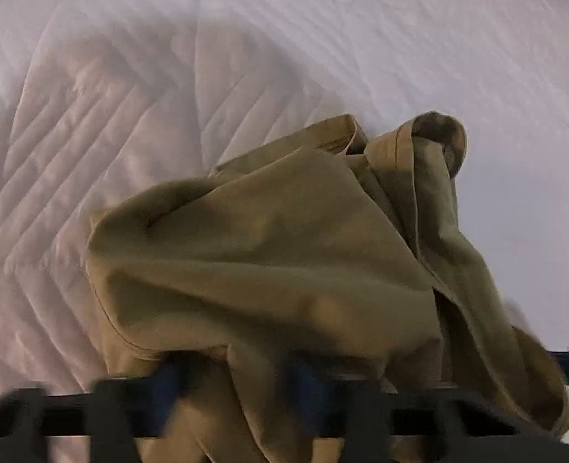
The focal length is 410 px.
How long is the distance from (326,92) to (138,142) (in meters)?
0.142

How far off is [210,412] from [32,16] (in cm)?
36.0

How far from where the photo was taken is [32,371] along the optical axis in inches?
6.95

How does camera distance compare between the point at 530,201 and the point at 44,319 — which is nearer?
the point at 44,319

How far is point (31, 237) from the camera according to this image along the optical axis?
8.22 inches

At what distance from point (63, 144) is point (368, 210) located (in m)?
0.195

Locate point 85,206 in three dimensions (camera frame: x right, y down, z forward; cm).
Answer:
(-11.5, -1.6, 22.5)

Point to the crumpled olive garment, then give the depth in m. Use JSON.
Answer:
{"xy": [275, 254], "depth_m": 0.169}

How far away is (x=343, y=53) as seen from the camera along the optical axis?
331 millimetres

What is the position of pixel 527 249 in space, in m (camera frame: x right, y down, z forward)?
(0.187, 0.010, 0.282)

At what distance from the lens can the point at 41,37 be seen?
28.0 centimetres

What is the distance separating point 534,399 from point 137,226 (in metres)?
0.203

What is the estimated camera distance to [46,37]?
0.920ft

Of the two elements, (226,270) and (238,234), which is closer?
(226,270)

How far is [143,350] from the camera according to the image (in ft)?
0.443

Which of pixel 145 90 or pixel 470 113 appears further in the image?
pixel 470 113

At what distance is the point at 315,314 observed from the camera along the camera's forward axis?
0.495ft

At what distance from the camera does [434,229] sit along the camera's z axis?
21.1 cm
